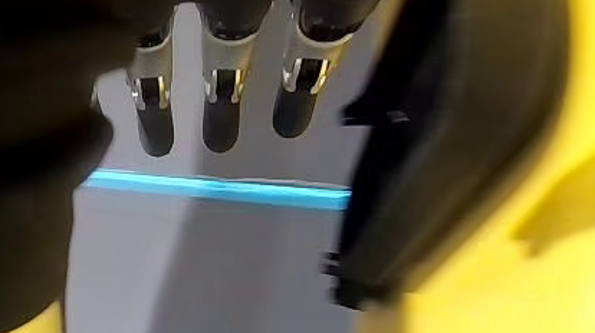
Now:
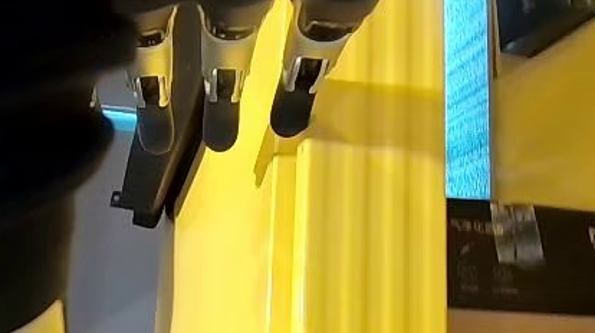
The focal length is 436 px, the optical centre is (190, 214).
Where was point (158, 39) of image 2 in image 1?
on the gripper
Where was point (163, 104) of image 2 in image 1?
on the gripper
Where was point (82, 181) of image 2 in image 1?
on the gripper
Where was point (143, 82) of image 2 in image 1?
on the gripper
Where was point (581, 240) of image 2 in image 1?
out of view
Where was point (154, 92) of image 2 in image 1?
on the gripper
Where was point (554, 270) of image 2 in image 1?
out of view
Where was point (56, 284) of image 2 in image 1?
on the gripper
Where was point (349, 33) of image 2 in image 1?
on the gripper
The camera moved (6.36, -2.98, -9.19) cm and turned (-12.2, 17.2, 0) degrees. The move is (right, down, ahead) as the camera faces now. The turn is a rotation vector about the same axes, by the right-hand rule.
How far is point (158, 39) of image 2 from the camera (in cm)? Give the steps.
Match in image 1: it moves with the camera, so can't triangulate
Depth by eye ≈ 11.0 cm
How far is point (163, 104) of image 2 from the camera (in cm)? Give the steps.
Match in image 1: it moves with the camera, so can't triangulate
Depth by eye ≈ 13.0 cm
